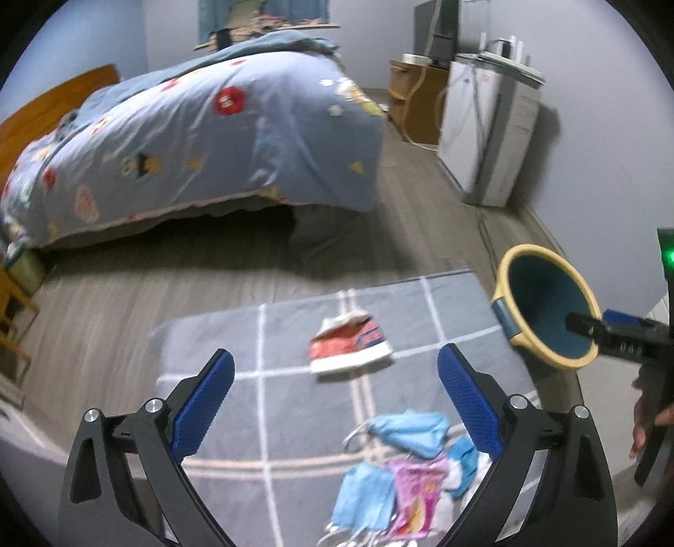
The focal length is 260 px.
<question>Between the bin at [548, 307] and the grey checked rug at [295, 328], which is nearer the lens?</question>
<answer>The grey checked rug</answer>
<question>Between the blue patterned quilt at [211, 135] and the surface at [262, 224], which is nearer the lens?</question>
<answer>The blue patterned quilt at [211, 135]</answer>
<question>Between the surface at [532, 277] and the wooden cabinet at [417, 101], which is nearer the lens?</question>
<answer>The surface at [532, 277]</answer>
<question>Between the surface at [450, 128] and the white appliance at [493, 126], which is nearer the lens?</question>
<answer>The white appliance at [493, 126]</answer>
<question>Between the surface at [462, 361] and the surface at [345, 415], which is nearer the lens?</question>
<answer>The surface at [462, 361]</answer>
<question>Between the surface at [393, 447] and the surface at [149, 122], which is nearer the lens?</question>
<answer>The surface at [393, 447]</answer>
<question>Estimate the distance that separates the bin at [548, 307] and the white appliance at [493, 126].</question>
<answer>64.9 centimetres</answer>
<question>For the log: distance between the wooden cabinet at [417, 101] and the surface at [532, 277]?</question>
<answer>121.5 centimetres</answer>
